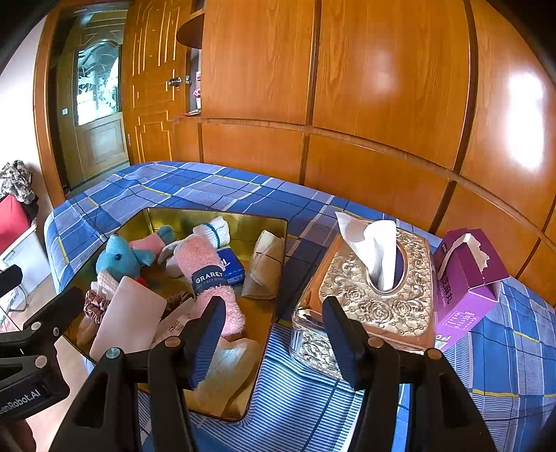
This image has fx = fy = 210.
Along the viewing direction, how far away is point 107,216?
40.8 cm
i need the depth for point 242,199
47.3 cm
Which is further into the scene, point 413,224 or point 368,254?
point 413,224
Which is closest to the camera between point 430,334 and point 335,178?
point 430,334
Range to point 287,67?
40.3 cm
What's the distance between point 430,334 and point 242,199?
43.5 cm
Kindly provide the distance between point 368,254 and point 335,178.
40.5 cm
